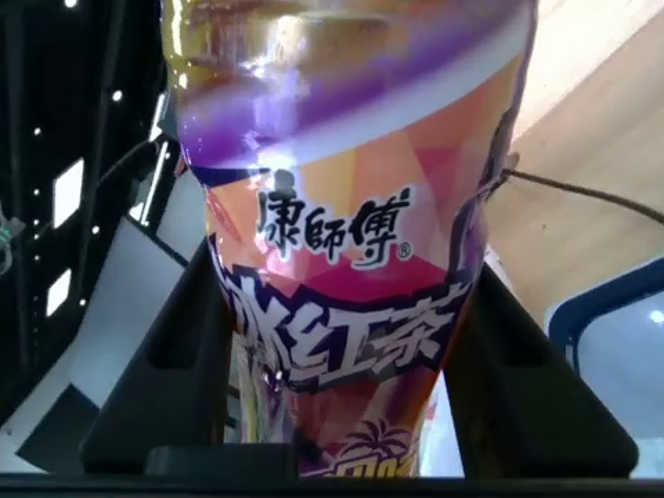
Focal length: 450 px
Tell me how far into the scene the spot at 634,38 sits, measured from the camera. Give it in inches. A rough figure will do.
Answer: about 17 inches
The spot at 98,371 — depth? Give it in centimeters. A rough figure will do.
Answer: about 91 centimeters
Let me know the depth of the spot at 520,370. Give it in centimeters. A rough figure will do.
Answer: about 8 centimeters
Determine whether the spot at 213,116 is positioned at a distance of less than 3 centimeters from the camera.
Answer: no
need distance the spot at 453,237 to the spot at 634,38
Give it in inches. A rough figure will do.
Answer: about 19 inches
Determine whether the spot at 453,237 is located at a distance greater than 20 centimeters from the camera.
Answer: no
